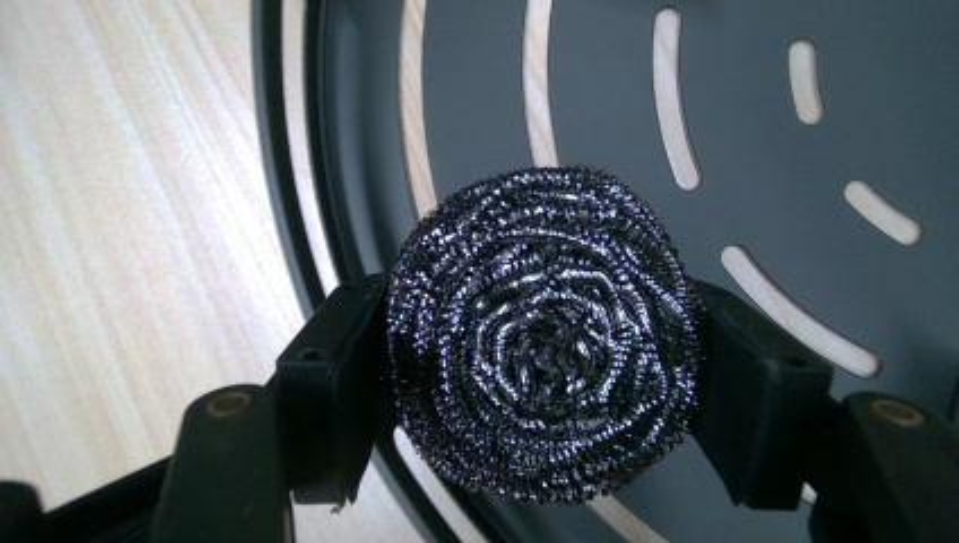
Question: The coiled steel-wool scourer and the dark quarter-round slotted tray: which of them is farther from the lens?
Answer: the dark quarter-round slotted tray

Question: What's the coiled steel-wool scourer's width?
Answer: roughly 4.5 cm

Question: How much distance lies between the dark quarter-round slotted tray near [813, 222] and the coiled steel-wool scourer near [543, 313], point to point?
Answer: roughly 12.4 cm

